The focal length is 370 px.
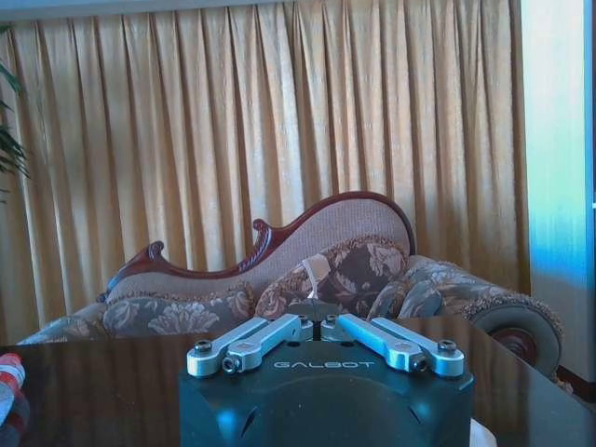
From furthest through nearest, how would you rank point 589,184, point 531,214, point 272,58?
point 272,58, point 531,214, point 589,184

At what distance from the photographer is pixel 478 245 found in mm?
2496

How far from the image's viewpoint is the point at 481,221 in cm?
250.3

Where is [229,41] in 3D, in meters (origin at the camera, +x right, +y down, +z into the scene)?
(-0.423, -1.212, 2.379)

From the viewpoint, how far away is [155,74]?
7.841 ft

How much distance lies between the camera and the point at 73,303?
2489 millimetres

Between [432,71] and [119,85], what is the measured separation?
6.845 ft

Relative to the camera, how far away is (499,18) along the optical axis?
7.907 ft

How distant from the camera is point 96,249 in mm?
2493

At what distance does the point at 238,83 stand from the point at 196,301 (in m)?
1.464

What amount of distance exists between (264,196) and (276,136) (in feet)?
1.342

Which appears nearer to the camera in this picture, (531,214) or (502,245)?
(531,214)

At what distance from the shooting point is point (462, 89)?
2.432 metres

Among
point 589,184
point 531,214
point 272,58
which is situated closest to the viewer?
point 589,184

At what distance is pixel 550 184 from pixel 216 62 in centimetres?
209.7

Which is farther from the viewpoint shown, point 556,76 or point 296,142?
point 296,142

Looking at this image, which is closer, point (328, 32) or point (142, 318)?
point (142, 318)

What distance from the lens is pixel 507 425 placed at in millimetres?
414

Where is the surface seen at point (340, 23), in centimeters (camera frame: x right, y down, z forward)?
(30.9, -134.5, 240.7)

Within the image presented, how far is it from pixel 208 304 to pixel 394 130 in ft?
5.436

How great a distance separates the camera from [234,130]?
2419 millimetres

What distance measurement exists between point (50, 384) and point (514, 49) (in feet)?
9.708

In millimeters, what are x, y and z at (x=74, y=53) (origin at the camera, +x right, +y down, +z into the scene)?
(-1444, -1132, 2369)
